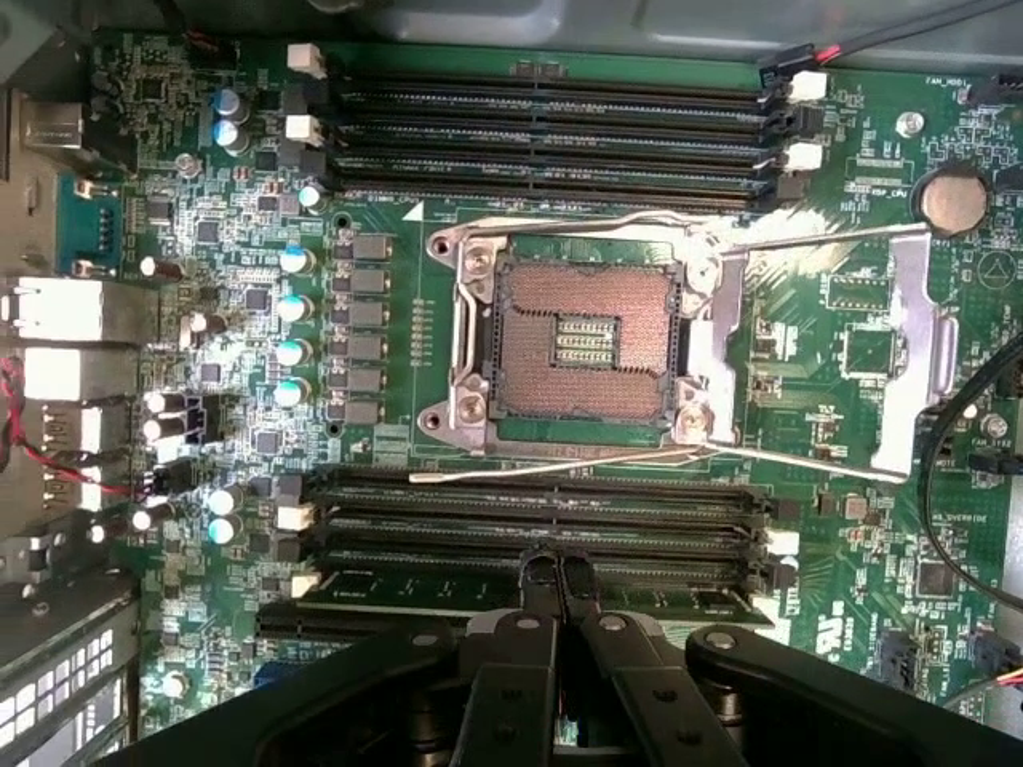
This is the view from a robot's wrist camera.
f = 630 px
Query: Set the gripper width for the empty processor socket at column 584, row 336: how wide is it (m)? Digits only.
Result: 0.056
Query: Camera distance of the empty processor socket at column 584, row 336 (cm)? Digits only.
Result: 20.0
